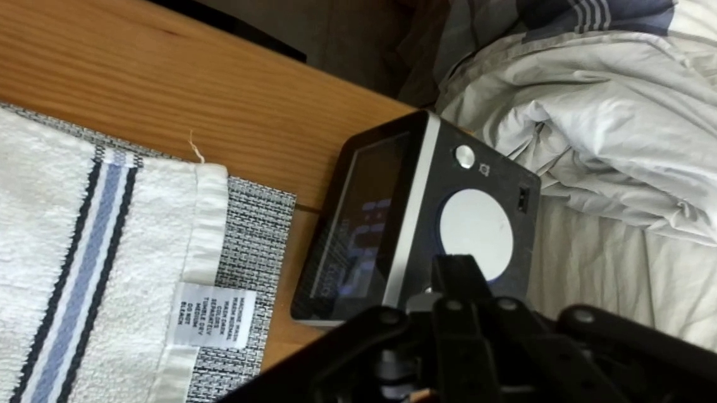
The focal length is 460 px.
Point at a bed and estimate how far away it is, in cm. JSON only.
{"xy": [628, 139], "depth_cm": 42.5}
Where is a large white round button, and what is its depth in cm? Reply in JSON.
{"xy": [479, 222], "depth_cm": 19.5}
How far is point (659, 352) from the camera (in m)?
0.105
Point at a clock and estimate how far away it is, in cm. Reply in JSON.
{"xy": [421, 242], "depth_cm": 18.2}
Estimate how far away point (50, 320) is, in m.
0.170
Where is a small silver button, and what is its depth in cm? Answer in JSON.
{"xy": [465, 156], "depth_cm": 20.1}
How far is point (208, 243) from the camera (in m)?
0.203
